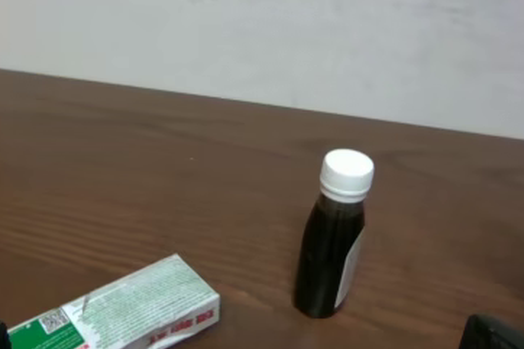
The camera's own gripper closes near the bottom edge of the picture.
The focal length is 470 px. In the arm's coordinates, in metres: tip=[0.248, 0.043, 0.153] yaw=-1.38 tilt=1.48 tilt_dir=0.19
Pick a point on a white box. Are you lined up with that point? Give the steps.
White box: pixel (84, 342)
Spot straight below the gripper: below the picture
Error right in the picture ≈ -0.066 m
Error up in the picture ≈ 0.106 m
Picture right, in the arm's axes = (cos(yaw), sin(yaw)) = (cos(-1.38), sin(-1.38)) = (0.190, -0.982)
Picture up, in the arm's axes = (-sin(yaw), cos(yaw)) = (0.982, 0.190)
Move = error right · picture right + error up · picture up = -0.066 · (0.190, -0.982) + 0.106 · (0.982, 0.190) = (0.092, 0.085) m
Target = tip + move = (0.248, 0.043) + (0.092, 0.085) = (0.340, 0.128) m
Length of the move = √(0.092² + 0.085²) = 0.125 m
Lined up (within 0.02 m)? 0.125 ≥ 0.02, so no
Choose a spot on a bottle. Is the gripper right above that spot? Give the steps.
Bottle: pixel (329, 254)
Spot straight below the gripper: below the picture
Error right in the picture ≈ 0.074 m
Error up in the picture ≈ 0.160 m
Picture right, in the arm's axes = (cos(yaw), sin(yaw)) = (cos(-1.38), sin(-1.38)) = (0.190, -0.982)
Picture up, in the arm's axes = (-sin(yaw), cos(yaw)) = (0.982, 0.190)
Move = error right · picture right + error up · picture up = 0.074 · (0.190, -0.982) + 0.160 · (0.982, 0.190) = (0.171, -0.042) m
Target = tip + move = (0.248, 0.043) + (0.171, -0.042) = (0.419, 0.001) m
Length of the move = √(0.171² + (-0.042)²) = 0.176 m
Lined up (within 0.02 m)? 0.176 ≥ 0.02, so no
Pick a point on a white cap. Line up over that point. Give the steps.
White cap: pixel (348, 164)
Spot straight below the gripper: below the picture
Error right in the picture ≈ 0.076 m
Error up in the picture ≈ 0.173 m
Picture right, in the arm's axes = (cos(yaw), sin(yaw)) = (cos(-1.38), sin(-1.38)) = (0.190, -0.982)
Picture up, in the arm's axes = (-sin(yaw), cos(yaw)) = (0.982, 0.190)
Move = error right · picture right + error up · picture up = 0.076 · (0.190, -0.982) + 0.173 · (0.982, 0.190) = (0.184, -0.042) m
Target = tip + move = (0.248, 0.043) + (0.184, -0.042) = (0.432, 0.001) m
Length of the move = √(0.184² + (-0.042)²) = 0.189 m
Lined up before moving (within 0.02 m)? 0.189 ≥ 0.02, so no
